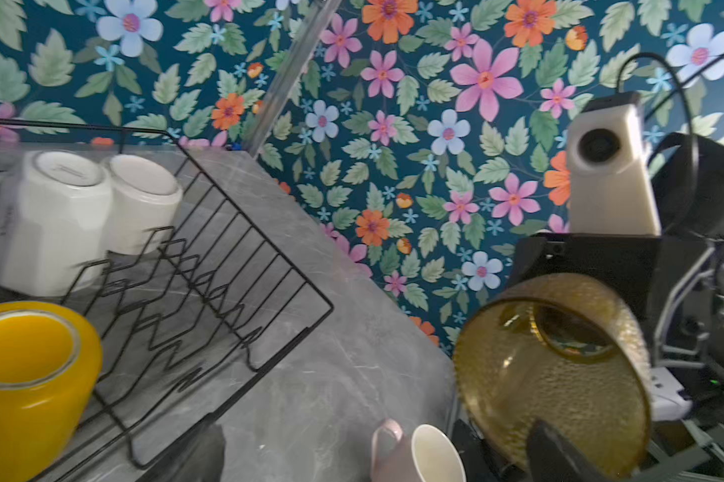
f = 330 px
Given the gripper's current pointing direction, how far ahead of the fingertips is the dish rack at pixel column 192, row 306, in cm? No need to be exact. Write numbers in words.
thirty centimetres
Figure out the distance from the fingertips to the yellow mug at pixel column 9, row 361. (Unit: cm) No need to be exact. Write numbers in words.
twenty-three centimetres
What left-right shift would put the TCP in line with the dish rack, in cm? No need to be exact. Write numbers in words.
left twenty-five centimetres
